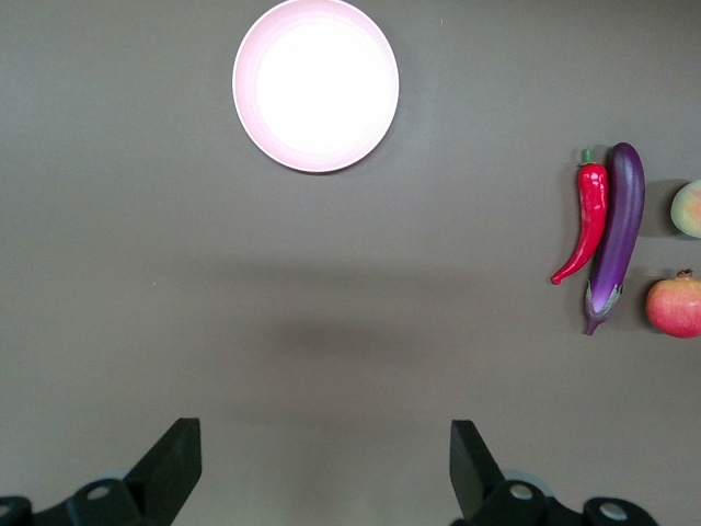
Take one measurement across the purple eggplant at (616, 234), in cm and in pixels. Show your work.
True size ≈ 22.3 cm
Edge pixels: (603, 321), (631, 146)
Apparent size = √((631 - 603)² + (321 - 146)²) = 177 px
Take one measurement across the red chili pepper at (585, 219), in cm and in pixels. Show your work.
True size ≈ 14.1 cm
Edge pixels: (572, 274), (600, 164)
Apparent size = √((600 - 572)² + (274 - 164)²) = 114 px
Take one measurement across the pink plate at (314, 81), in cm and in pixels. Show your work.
True size ≈ 19.7 cm
Edge pixels: (232, 86), (398, 86)
Apparent size = 398 - 232 = 166 px
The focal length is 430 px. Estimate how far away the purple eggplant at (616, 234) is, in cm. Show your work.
Depth = focal length × true size / apparent size = 430 × 22.3 / 177 = 54.2 cm
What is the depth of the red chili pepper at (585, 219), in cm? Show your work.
Depth = focal length × true size / apparent size = 430 × 14.1 / 114 = 53.2 cm
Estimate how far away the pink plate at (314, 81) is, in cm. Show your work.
Depth = focal length × true size / apparent size = 430 × 19.7 / 166 = 51.0 cm
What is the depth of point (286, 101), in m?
0.518
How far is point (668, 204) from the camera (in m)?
0.550
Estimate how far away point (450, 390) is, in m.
0.603
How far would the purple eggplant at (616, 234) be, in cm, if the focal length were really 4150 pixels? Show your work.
Depth = focal length × true size / apparent size = 4150 × 22.3 / 177 = 522.9 cm
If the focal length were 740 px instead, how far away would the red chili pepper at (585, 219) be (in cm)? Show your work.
Depth = focal length × true size / apparent size = 740 × 14.1 / 114 = 91.5 cm
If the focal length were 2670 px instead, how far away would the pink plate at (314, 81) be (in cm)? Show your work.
Depth = focal length × true size / apparent size = 2670 × 19.7 / 166 = 316.9 cm
